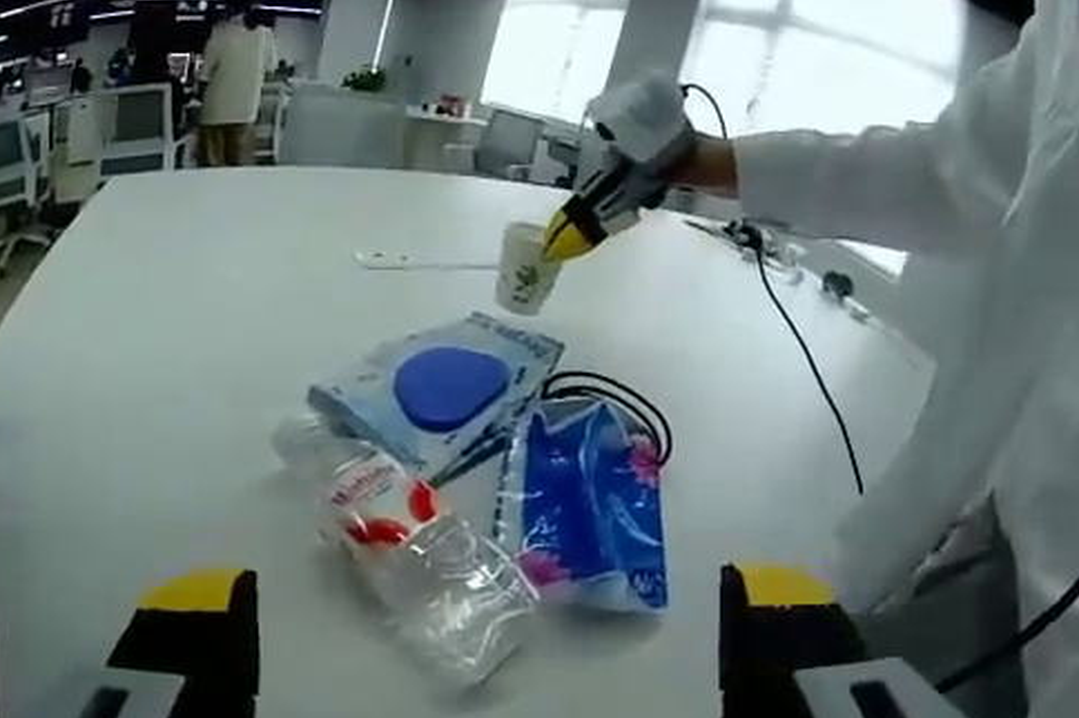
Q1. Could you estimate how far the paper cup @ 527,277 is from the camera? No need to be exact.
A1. about 0.45 m

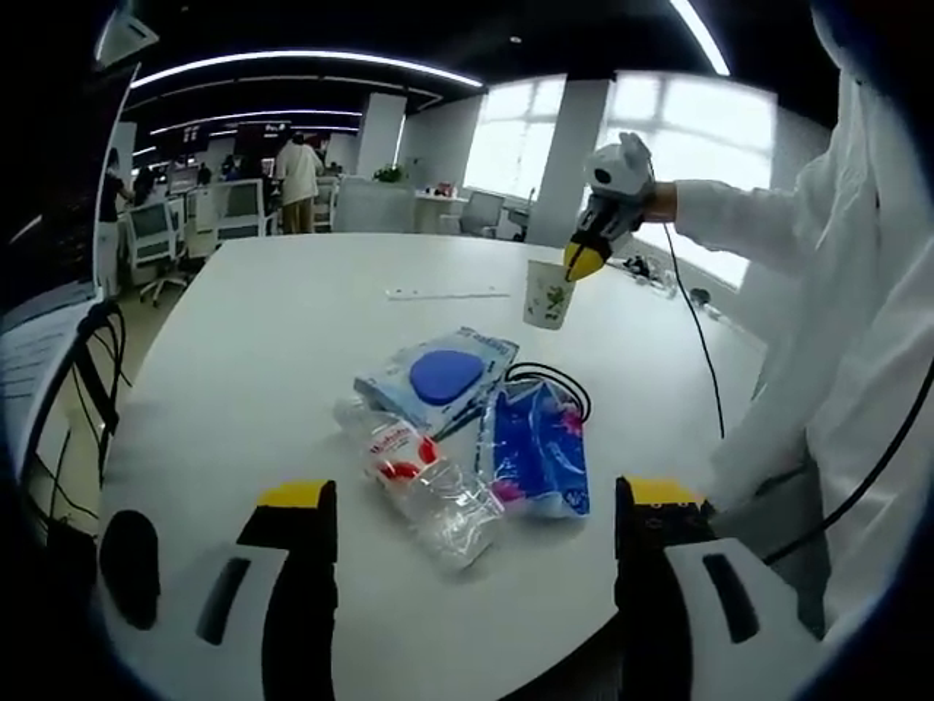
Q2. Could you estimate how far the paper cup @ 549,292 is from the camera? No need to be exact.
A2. about 0.36 m

